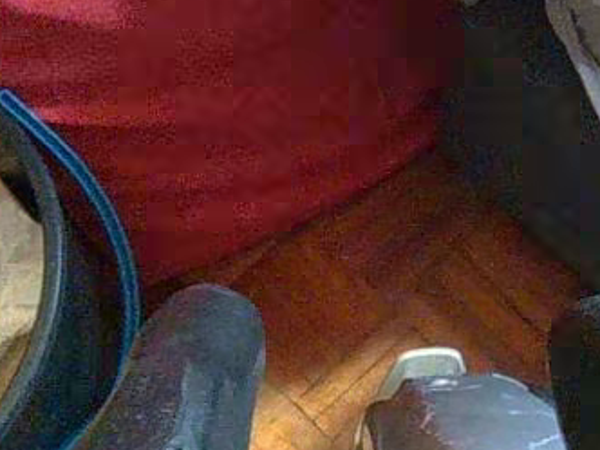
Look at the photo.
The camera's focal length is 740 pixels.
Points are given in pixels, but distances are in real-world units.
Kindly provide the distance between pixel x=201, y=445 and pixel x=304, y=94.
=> 20.2 in
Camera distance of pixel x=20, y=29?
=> 16.4 in
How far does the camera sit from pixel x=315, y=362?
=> 25.4 in
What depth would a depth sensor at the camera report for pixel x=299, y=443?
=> 24.5 in
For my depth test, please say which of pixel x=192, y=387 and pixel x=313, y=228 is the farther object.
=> pixel x=313, y=228
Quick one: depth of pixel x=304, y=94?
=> 22.3 in
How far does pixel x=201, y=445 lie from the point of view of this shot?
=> 2.6 in
